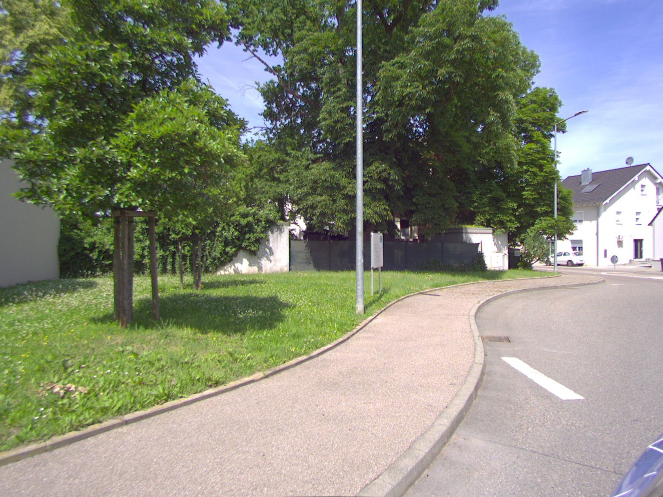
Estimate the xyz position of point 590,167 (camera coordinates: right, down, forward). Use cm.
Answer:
(2822, -850, 4463)

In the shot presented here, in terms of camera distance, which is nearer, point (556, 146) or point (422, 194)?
point (422, 194)

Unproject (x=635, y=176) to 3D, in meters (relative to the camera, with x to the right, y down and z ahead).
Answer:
(29.68, -6.77, 40.15)

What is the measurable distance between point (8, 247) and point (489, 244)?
72.1ft

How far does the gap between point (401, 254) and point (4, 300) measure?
15.6 m

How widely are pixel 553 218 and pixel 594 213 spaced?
72.0 feet

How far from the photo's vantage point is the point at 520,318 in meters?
9.00

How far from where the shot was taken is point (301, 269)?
19.2m

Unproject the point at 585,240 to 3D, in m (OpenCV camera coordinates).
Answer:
(25.52, -0.78, 41.28)

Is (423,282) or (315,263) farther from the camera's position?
(315,263)

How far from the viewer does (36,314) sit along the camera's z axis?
652 centimetres

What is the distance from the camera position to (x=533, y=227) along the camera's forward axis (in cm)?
2346

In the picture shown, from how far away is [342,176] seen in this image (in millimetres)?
18043

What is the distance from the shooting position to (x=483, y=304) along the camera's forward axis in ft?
35.4

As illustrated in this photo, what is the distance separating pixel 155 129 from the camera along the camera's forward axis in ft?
14.9

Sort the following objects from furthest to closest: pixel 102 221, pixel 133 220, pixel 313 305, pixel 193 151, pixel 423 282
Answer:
pixel 423 282
pixel 313 305
pixel 133 220
pixel 102 221
pixel 193 151

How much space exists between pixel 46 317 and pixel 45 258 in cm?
1069

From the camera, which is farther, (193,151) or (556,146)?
(556,146)

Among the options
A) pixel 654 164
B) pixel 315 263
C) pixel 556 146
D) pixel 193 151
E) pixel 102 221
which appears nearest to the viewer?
pixel 193 151

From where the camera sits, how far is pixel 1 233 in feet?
38.9

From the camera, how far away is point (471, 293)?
41.5 feet

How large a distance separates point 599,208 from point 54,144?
45.6 metres

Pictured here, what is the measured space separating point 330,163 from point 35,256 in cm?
1145
